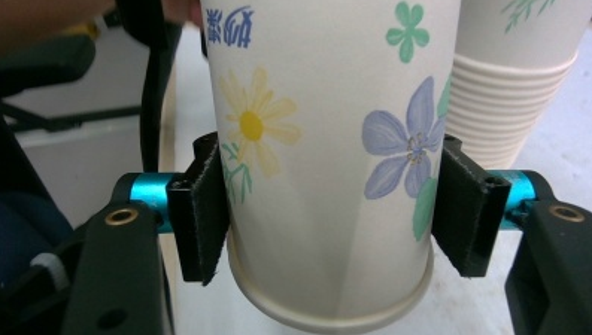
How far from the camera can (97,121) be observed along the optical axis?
56.39 inches

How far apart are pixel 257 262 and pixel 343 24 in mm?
63

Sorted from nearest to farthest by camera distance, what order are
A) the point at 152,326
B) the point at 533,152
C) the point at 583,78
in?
the point at 152,326
the point at 533,152
the point at 583,78

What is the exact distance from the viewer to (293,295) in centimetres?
8.7

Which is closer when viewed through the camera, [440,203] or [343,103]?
[343,103]

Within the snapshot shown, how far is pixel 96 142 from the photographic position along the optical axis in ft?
4.399

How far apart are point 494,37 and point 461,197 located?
0.103m

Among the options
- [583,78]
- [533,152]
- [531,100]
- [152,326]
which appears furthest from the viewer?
[583,78]

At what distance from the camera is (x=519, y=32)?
5.61 inches

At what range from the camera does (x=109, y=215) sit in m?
0.072

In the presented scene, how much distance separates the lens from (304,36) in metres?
0.062

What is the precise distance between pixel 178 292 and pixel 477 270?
161 mm

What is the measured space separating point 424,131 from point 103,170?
1.382 meters

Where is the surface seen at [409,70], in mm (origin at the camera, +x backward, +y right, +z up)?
(-67, 23, 20)

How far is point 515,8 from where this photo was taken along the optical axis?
0.138 meters

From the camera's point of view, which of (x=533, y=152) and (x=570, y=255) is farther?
(x=533, y=152)

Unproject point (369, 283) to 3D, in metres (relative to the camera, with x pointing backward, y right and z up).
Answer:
(-0.083, 0.019, -0.030)

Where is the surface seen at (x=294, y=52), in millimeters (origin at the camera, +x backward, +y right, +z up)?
(-64, 0, 23)

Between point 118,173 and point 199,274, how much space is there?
130.0cm

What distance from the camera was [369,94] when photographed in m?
0.066

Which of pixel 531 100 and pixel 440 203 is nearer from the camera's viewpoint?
pixel 440 203

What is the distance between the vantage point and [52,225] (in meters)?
0.278

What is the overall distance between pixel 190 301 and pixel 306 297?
0.402 feet
